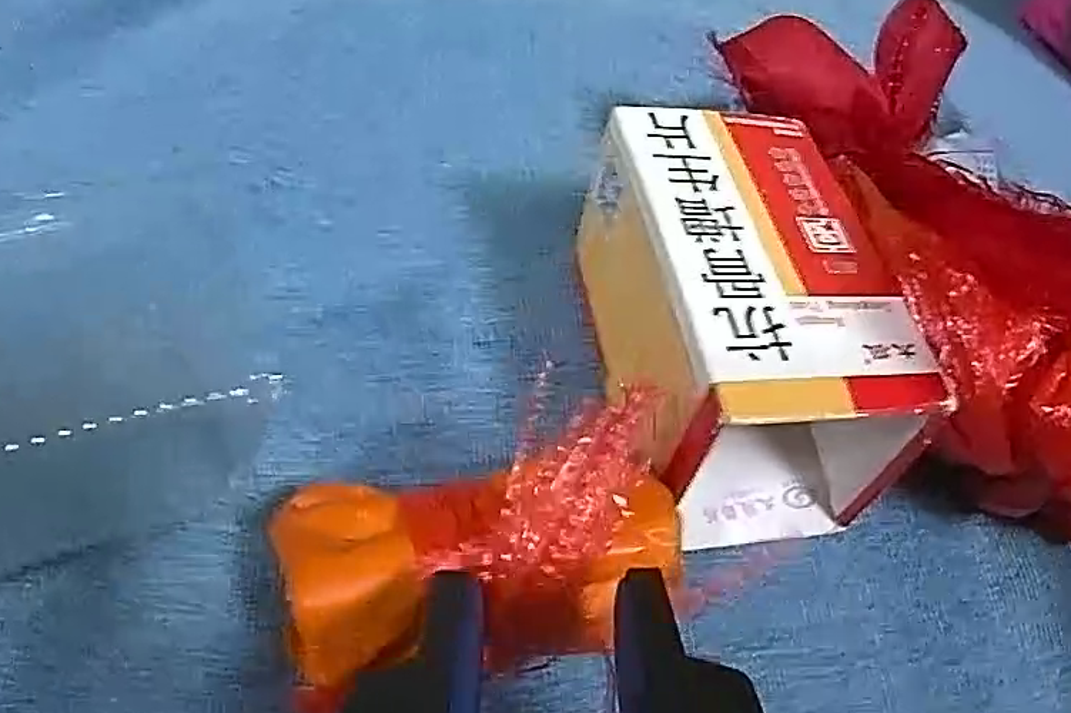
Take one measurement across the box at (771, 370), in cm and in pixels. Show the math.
Real size: about 9.5 cm
Opposite edges: (651, 108), (842, 525)
Apparent size = sqrt((842 - 651)^2 + (525 - 108)^2) = 459 px
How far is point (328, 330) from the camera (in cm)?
18.4
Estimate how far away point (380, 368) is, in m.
0.180
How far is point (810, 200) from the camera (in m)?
0.169
